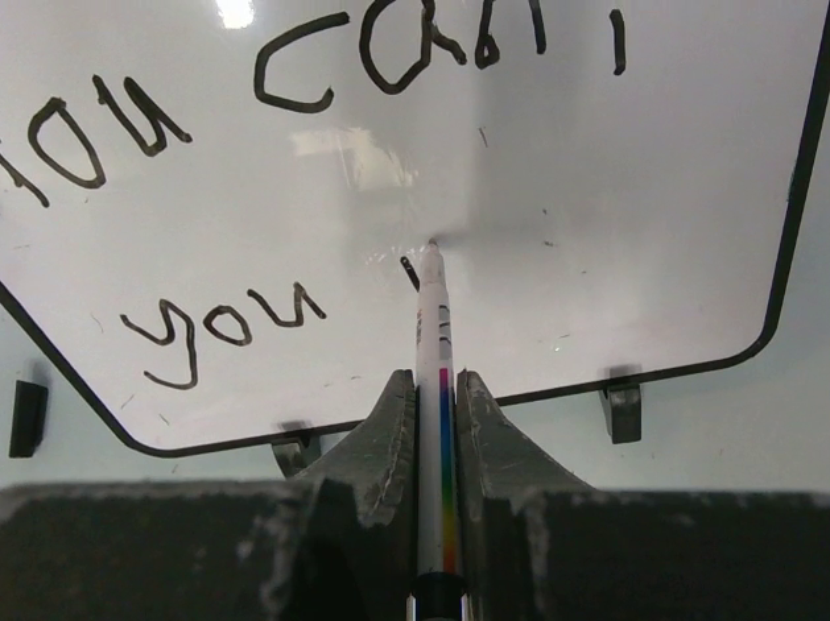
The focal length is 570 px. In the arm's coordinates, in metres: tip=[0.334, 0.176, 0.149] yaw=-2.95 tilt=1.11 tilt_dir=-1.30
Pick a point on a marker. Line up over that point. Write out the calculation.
Marker: pixel (440, 583)
Going straight down, the gripper lands at: (440, 384)
Error right in the picture ~ 0.009 m
Error up in the picture ~ -0.036 m
Picture right, in the arm's axes = (cos(yaw), sin(yaw)) = (cos(-2.95), sin(-2.95)) = (-0.982, -0.190)
Picture up, in the arm's axes = (-sin(yaw), cos(yaw)) = (0.190, -0.982)
Move = error right * picture right + error up * picture up = 0.009 * (-0.982, -0.190) + (-0.036) * (0.190, -0.982) = (-0.016, 0.034) m
Target = tip + move = (0.334, 0.176) + (-0.016, 0.034) = (0.318, 0.210) m
Length of the move = sqrt((-0.016)**2 + 0.034**2) = 0.038 m
Lined up already (within 0.02 m)? 0.038 >= 0.02, so no
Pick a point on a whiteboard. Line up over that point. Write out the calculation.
Whiteboard: pixel (595, 154)
Going straight down, the gripper lands at: (440, 384)
Error right in the picture ~ 0.046 m
Error up in the picture ~ 0.074 m
Picture right, in the arm's axes = (cos(yaw), sin(yaw)) = (cos(-2.95), sin(-2.95)) = (-0.982, -0.190)
Picture up, in the arm's axes = (-sin(yaw), cos(yaw)) = (0.190, -0.982)
Move = error right * picture right + error up * picture up = 0.046 * (-0.982, -0.190) + 0.074 * (0.190, -0.982) = (-0.031, -0.081) m
Target = tip + move = (0.334, 0.176) + (-0.031, -0.081) = (0.303, 0.095) m
Length of the move = sqrt((-0.031)**2 + (-0.081)**2) = 0.087 m
Lined up already (within 0.02 m)? 0.087 >= 0.02, so no
